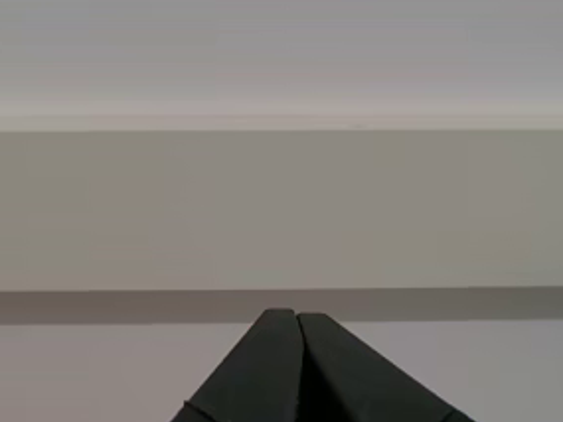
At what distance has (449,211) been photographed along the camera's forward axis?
1.092ft

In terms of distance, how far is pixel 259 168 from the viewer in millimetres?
339

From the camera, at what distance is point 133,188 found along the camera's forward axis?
344 mm

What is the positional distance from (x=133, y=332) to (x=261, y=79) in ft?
0.42

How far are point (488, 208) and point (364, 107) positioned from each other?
0.07 meters

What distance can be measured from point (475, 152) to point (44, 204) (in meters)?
0.19

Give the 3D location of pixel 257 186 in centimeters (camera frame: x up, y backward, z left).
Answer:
(1.1, -33.9, 1.1)

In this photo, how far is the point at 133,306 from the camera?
354mm

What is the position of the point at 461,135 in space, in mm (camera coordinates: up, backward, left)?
(32, -330, -74)

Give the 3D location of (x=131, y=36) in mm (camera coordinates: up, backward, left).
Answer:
(80, -350, 68)

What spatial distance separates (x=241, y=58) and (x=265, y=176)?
0.178ft

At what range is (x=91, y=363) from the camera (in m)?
0.36

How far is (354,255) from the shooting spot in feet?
1.11

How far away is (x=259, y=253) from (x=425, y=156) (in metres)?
0.08

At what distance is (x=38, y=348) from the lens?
359 mm

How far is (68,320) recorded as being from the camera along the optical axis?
357 mm

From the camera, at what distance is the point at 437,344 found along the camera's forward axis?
0.35 meters
